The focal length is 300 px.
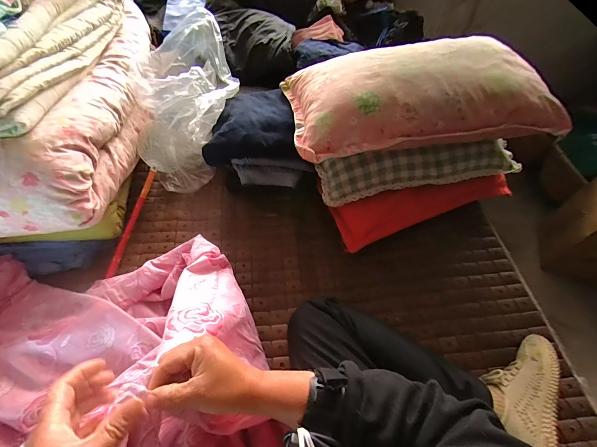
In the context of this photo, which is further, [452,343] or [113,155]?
[113,155]

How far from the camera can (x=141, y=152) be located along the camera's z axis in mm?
790

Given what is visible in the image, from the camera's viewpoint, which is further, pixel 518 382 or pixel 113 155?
pixel 113 155

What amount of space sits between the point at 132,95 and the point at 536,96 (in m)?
0.960

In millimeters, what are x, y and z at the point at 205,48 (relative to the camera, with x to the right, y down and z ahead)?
(-264, -498, 853)

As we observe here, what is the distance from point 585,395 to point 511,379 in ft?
0.562

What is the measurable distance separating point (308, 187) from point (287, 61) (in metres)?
0.373

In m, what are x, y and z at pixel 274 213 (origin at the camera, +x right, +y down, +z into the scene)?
(-0.064, -0.026, 0.783)

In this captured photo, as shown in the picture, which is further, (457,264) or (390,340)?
(457,264)

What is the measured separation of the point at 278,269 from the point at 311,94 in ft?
1.310

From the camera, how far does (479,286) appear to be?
682 mm

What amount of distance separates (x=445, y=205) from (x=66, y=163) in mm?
825

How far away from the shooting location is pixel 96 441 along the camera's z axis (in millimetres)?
234

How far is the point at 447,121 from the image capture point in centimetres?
61.3

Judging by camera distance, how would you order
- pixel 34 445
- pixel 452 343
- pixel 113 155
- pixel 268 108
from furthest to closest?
pixel 268 108
pixel 113 155
pixel 452 343
pixel 34 445

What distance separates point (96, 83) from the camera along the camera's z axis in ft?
2.248

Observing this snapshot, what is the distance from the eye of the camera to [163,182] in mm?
839

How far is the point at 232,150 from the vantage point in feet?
2.395

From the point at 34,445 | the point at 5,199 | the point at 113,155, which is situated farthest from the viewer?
the point at 113,155

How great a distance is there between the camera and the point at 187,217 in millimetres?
795

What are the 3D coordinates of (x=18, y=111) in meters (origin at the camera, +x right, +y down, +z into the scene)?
(-0.461, -0.184, 0.494)

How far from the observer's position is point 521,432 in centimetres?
46.8

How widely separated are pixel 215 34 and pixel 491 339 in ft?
3.303
